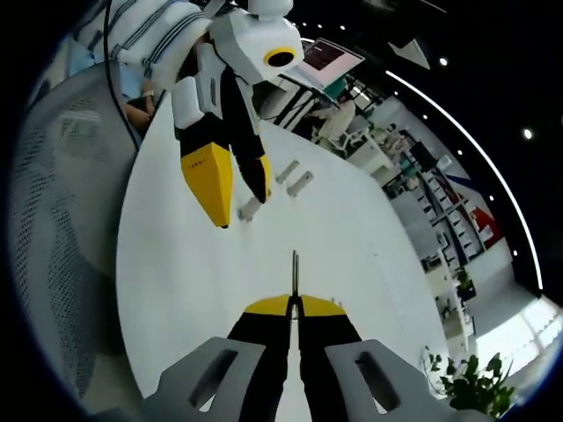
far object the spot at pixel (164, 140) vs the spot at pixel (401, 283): the spot at pixel (401, 283)
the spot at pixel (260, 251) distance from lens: 27.1 centimeters
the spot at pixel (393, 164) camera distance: 381.3 centimeters
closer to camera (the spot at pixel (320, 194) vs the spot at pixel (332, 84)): the spot at pixel (320, 194)
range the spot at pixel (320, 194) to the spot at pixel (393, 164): 421.7 centimeters
